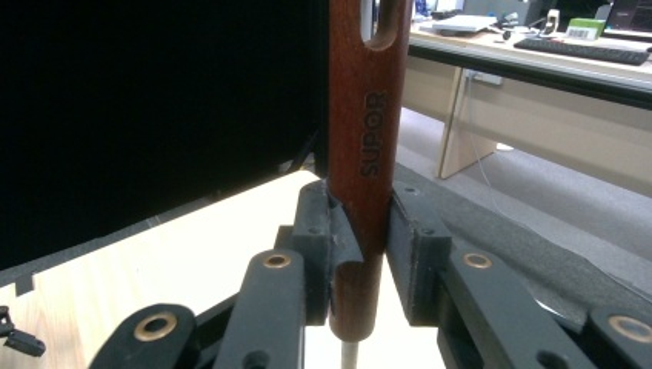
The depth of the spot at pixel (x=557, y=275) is 1.36 meters.
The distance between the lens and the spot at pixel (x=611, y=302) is 1.26 meters.
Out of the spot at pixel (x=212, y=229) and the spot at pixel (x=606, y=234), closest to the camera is the spot at pixel (x=212, y=229).
